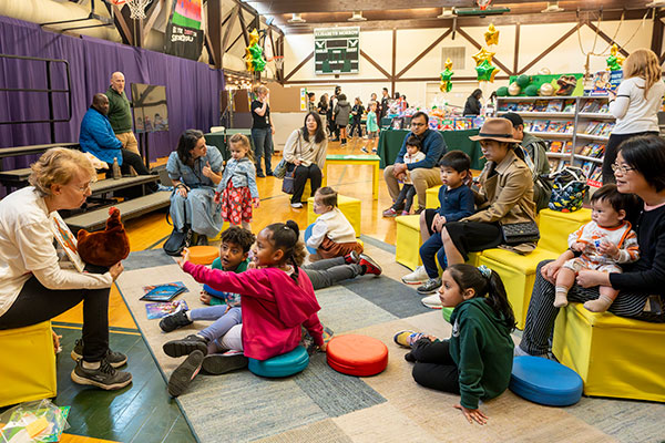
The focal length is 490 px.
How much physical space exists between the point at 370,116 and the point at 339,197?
439 inches

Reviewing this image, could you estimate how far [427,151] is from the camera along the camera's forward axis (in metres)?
5.65

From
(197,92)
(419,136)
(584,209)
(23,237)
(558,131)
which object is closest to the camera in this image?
(23,237)

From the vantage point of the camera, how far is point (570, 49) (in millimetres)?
18484

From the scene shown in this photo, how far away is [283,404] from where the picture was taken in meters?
2.18

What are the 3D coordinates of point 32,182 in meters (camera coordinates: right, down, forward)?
(-1.26, -0.17, 2.06)

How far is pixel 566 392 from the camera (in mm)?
2129

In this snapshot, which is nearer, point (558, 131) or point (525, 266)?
point (525, 266)

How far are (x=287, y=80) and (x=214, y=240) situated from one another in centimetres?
1761

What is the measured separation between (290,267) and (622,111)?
3995 mm

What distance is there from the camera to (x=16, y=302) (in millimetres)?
2041

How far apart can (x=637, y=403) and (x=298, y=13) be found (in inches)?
688

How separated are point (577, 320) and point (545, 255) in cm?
89

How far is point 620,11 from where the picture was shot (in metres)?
17.9

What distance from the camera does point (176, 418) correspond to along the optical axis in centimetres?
211

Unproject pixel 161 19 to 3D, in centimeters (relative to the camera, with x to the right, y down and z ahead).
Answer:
(-366, -432, 1046)

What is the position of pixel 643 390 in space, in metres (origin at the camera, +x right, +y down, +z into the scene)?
(1.42, 0.77, 2.23)

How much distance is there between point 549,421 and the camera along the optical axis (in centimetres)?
206

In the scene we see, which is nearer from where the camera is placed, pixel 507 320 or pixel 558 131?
pixel 507 320

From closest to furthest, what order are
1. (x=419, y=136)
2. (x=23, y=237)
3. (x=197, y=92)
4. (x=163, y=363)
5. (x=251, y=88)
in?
(x=23, y=237)
(x=163, y=363)
(x=419, y=136)
(x=197, y=92)
(x=251, y=88)

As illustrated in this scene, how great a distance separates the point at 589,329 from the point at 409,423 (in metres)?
0.93

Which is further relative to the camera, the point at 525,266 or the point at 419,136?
the point at 419,136

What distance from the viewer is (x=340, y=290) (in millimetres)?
3602
